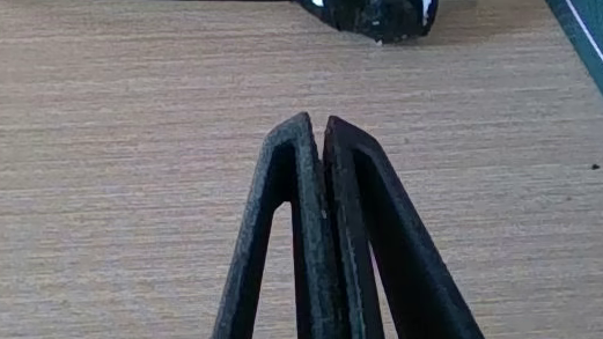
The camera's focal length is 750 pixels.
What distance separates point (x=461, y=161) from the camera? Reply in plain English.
The camera is 0.23 m from point (x=461, y=161).
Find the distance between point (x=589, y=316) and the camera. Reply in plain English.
0.22 m from the camera.
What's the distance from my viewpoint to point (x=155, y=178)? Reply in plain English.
The depth is 0.22 m.
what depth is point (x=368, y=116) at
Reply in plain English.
About 0.24 m from the camera.
